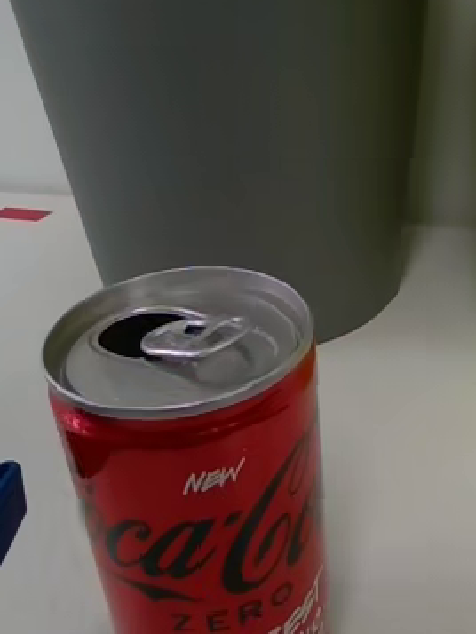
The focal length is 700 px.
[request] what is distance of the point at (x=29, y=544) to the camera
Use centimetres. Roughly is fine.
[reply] Roughly 23 cm from the viewpoint.
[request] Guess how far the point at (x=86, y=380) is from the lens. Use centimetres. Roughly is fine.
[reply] Looks like 13 cm.
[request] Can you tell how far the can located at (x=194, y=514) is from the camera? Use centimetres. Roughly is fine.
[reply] That's 13 cm.
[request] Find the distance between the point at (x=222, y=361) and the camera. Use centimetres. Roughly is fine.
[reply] 13 cm from the camera.
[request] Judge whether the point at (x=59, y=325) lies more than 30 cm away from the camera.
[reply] No.
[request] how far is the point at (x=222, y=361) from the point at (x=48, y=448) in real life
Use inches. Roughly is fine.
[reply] Roughly 7 in in a straight line.
